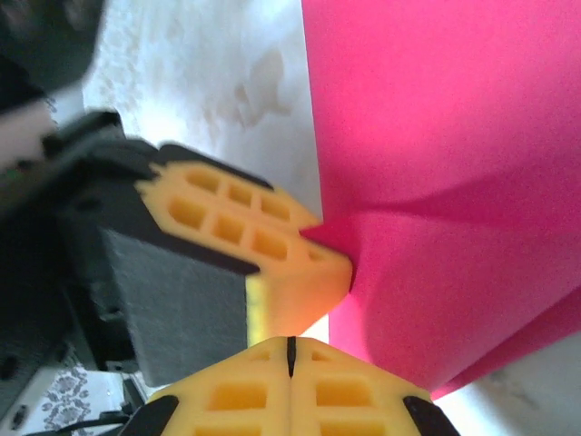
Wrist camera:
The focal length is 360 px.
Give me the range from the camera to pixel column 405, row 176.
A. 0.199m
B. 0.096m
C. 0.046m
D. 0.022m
B.
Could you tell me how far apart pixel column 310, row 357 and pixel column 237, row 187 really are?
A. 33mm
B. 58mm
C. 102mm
B.
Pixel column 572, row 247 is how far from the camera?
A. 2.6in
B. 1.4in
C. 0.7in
A.
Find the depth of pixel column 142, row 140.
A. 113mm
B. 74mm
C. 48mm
A.
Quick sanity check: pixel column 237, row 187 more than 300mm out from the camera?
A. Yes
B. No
B.
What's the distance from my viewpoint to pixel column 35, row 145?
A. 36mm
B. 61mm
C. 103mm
C.
